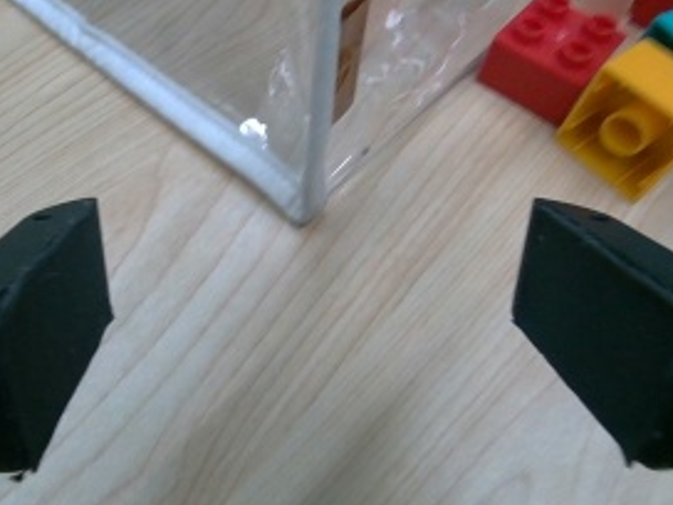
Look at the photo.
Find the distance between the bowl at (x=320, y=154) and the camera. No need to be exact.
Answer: not found
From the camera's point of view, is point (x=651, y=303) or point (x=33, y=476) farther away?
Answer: point (x=33, y=476)
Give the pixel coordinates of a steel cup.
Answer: steel cup not found
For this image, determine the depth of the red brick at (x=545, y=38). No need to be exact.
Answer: 7 inches
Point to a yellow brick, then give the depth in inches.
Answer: (x=639, y=122), 6 inches
